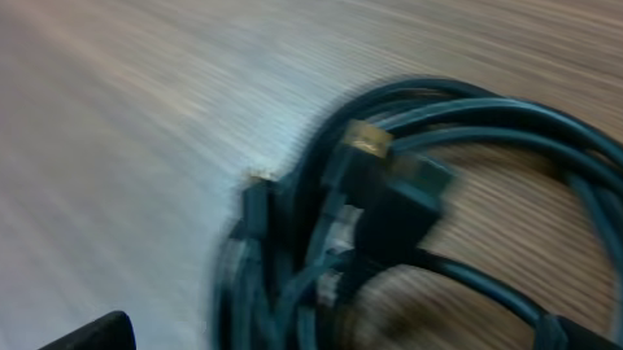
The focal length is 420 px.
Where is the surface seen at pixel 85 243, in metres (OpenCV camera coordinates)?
(-0.106, 0.032, 0.205)

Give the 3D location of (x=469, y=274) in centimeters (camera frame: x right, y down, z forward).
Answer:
(5.0, 3.2, 13.0)

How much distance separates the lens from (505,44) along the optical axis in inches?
6.90

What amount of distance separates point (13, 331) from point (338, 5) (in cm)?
21.8

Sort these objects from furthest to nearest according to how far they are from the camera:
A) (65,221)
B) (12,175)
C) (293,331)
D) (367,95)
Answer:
(12,175), (65,221), (367,95), (293,331)

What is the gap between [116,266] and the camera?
0.19 meters

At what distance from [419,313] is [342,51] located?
0.13m

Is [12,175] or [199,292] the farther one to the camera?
[12,175]

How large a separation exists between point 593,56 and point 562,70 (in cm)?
1.3

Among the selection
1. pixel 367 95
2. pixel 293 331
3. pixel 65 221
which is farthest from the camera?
pixel 65 221

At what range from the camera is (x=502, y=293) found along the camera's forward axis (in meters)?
0.13

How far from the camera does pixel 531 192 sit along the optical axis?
0.14 m

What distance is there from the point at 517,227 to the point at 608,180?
0.03 meters

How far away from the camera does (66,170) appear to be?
0.759 ft

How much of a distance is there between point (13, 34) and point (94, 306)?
0.24m

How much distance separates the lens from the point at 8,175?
0.808 feet

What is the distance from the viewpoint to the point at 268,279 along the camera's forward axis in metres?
0.14

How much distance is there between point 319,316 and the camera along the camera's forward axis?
0.14m

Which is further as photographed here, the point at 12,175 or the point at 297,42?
the point at 12,175

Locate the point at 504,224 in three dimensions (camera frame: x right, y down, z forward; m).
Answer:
(0.068, 0.018, 0.143)

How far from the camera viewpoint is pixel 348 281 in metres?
0.13

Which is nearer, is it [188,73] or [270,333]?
[270,333]

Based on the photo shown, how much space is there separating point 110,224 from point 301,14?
142 millimetres
